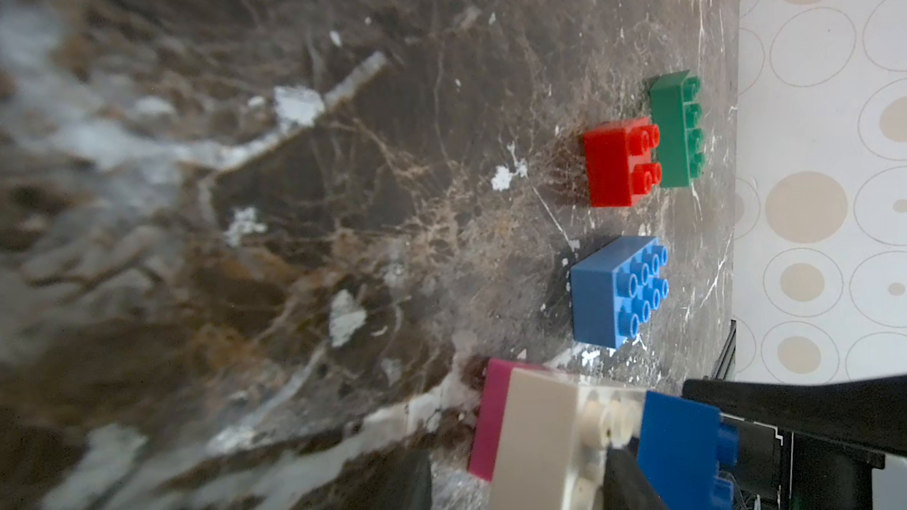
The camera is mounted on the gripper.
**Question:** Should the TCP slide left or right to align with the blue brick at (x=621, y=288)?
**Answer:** Right, I think.

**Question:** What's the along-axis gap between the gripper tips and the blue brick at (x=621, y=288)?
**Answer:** I'd say 0.073 m.

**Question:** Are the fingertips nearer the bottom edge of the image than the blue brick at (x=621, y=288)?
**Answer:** Yes.

